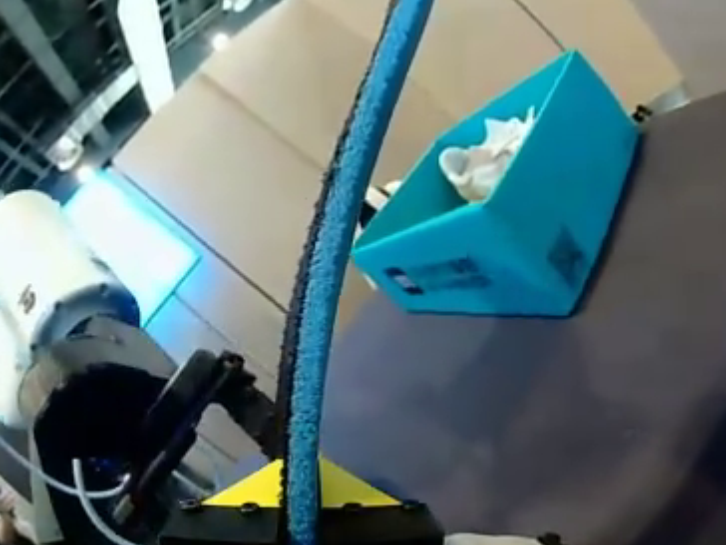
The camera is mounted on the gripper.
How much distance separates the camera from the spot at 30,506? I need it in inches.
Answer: Close to 61.1 inches.
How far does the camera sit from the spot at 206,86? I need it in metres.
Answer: That's 1.888 metres.
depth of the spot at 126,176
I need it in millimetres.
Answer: About 1769 millimetres.
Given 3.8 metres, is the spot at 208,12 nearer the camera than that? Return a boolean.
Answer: false
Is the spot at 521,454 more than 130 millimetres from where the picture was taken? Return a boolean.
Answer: true
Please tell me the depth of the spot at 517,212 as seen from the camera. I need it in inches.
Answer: Somewhere near 13.6 inches.
